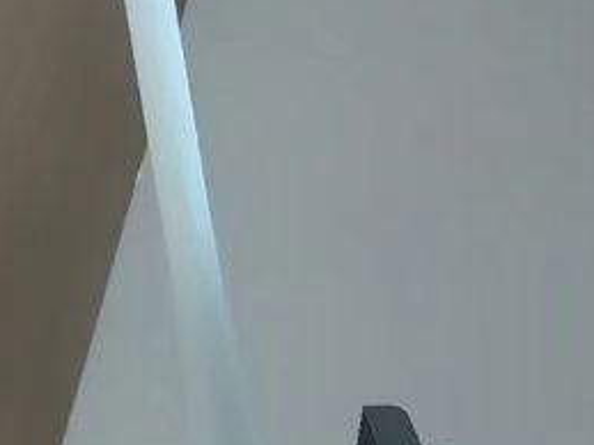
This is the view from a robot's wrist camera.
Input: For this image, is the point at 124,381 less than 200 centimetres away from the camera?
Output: yes
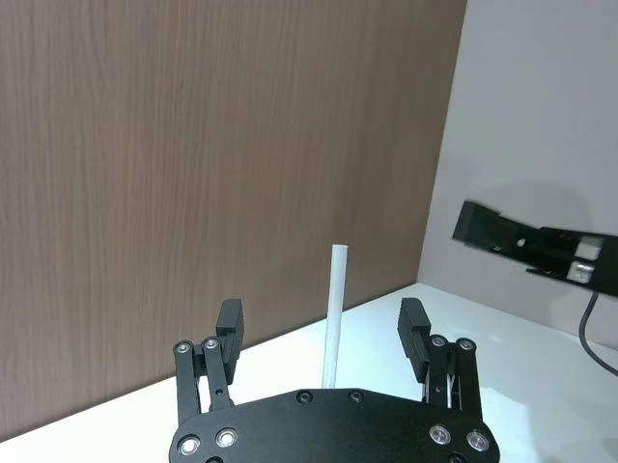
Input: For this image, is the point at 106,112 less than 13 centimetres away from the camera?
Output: no
